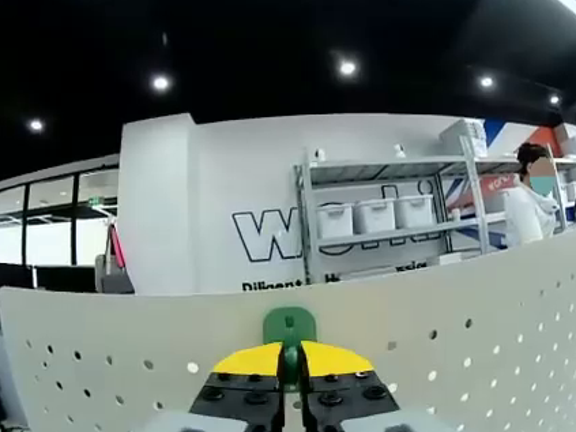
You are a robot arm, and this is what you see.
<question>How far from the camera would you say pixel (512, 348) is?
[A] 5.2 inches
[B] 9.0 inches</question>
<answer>[A]</answer>
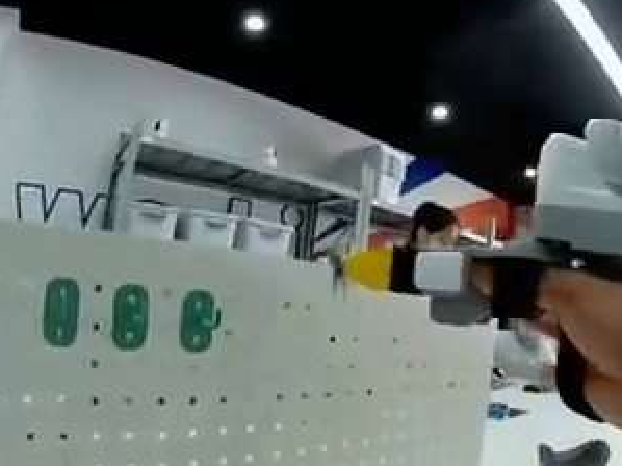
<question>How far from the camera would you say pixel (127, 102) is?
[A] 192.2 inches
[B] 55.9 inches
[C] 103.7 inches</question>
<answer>[C]</answer>
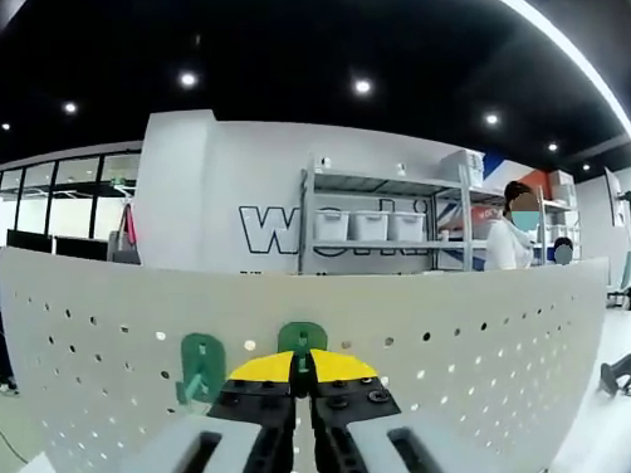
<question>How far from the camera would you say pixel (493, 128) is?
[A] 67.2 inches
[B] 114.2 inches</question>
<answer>[B]</answer>
